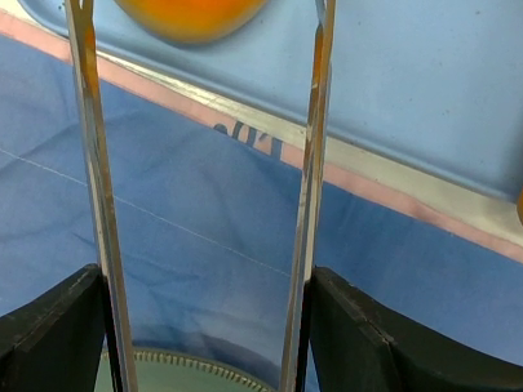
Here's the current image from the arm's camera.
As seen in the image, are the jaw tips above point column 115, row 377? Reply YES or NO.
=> YES
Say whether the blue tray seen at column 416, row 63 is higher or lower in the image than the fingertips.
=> higher
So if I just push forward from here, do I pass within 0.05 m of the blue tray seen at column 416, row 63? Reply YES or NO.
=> NO
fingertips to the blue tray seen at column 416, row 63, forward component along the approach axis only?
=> ~0.114 m
